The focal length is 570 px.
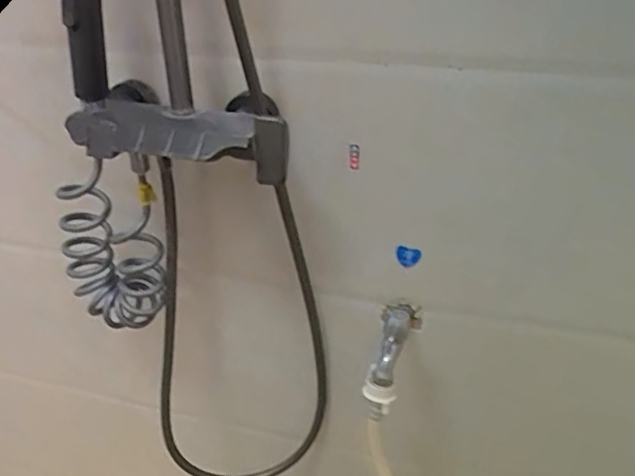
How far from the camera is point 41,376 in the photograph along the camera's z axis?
101.9 centimetres

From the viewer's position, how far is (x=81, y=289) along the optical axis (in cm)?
74.6

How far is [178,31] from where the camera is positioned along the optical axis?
0.565 meters

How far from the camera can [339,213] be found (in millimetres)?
681

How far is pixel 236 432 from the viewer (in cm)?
95.2

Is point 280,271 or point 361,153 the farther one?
point 280,271

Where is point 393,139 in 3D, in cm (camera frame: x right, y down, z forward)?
(8.1, -10.6, 61.6)

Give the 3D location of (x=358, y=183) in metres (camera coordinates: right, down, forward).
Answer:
(0.046, -0.062, 0.655)

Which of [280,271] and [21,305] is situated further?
[21,305]

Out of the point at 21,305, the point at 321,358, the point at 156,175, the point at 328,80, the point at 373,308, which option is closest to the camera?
the point at 328,80

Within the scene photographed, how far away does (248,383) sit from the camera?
0.869 m

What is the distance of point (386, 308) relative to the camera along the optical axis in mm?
728

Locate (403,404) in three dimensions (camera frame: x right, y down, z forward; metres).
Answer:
(0.119, 0.231, 0.797)

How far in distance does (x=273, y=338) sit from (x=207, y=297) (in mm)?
109

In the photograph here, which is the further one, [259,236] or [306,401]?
[306,401]

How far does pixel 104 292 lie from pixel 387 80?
1.462 ft

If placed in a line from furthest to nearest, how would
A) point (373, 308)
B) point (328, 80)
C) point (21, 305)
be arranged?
point (21, 305)
point (373, 308)
point (328, 80)

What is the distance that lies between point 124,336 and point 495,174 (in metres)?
0.592

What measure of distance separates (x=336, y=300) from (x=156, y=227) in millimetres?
244

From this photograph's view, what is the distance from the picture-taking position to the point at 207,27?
0.638 metres

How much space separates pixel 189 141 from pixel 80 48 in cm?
15.3

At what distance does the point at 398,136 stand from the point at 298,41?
0.144 metres

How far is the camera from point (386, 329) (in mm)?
649
